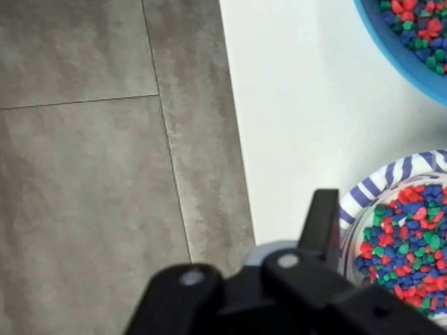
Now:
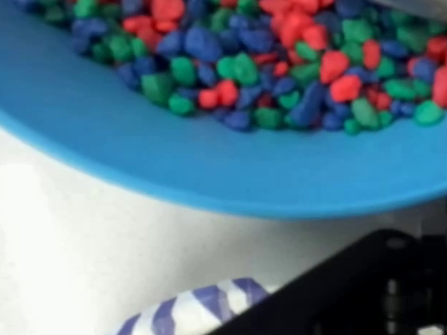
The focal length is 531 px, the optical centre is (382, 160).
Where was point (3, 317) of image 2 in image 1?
[298, 166]
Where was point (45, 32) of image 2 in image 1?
[393, 35]
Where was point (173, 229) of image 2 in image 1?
[387, 128]
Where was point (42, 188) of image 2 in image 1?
[328, 101]
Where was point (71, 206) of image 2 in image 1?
[341, 112]
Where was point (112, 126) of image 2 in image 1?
[426, 77]
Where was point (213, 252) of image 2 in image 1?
[404, 142]
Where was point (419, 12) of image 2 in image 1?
out of view
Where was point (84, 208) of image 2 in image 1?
[347, 114]
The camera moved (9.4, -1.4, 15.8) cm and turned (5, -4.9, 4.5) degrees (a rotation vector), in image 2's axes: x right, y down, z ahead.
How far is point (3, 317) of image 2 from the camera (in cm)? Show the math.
Match in image 1: (298, 166)
Lens distortion: small
With the camera's turn undone = (298, 166) rotated by (-5, 4.9, -4.5) degrees = (346, 217)
Parallax in x = 346 − 3 = 343 px
Pixels from centre = 346 − 382 = -36 px
Depth = (focal length × move right − pixels from centre × move ahead) / parallax = (531 × 9.4 − (-36) × 15.8) / 343 = (4991.4 − (-568.8)) / 343 = 5560.2 / 343 = 16.2 cm
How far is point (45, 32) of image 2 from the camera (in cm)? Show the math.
Match in image 1: (393, 35)
Lens distortion: small
With the camera's turn undone = (393, 35) rotated by (-5, 4.9, -4.5) degrees = (430, 80)
Parallax in x = 430 − 45 = 385 px
Pixels from centre = 430 − 382 = 48 px
Depth = (focal length × move right − pixels from centre × move ahead) / parallax = (531 × 9.4 − 48 × 15.8) / 385 = (4991.4 − 758.4) / 385 = 4233 / 385 = 11.0 cm
